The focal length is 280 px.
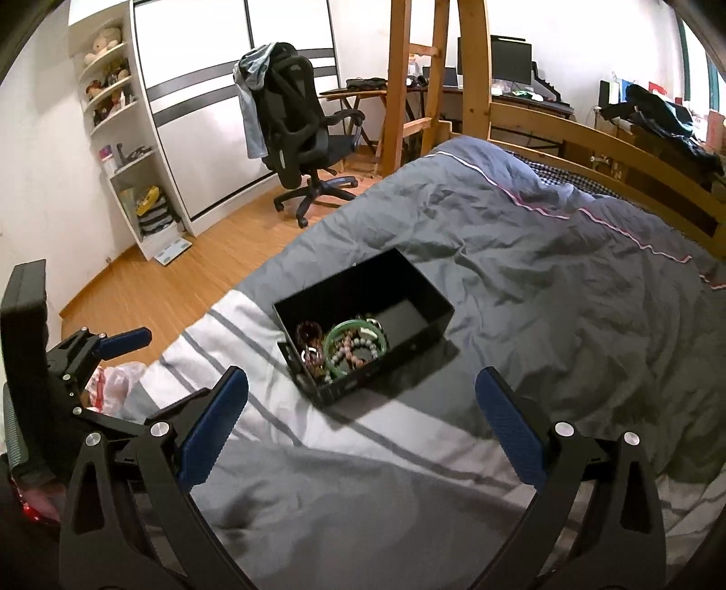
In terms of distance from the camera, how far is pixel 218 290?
1.293 meters

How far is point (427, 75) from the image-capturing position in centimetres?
145.9

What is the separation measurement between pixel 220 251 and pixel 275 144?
2.361 ft

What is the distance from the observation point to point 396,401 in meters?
0.290

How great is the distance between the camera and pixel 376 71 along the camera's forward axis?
6.192 feet

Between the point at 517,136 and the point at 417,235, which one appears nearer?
the point at 417,235

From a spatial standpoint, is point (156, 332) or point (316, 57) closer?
point (156, 332)

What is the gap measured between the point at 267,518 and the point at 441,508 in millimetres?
135

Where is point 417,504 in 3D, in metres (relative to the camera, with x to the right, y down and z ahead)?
(0.040, 0.153, 0.160)

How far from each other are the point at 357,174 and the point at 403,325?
6.534 ft

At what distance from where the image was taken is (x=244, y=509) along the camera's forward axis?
16.5 centimetres

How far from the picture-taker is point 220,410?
0.084 m

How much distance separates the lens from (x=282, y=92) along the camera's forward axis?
1.108 metres

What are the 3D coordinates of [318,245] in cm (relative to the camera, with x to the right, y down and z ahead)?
(-6.8, -7.4, 42.1)

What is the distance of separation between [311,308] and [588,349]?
0.373 m

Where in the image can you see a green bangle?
[337, 331]

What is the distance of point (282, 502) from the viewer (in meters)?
0.174

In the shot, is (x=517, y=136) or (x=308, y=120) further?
(x=517, y=136)
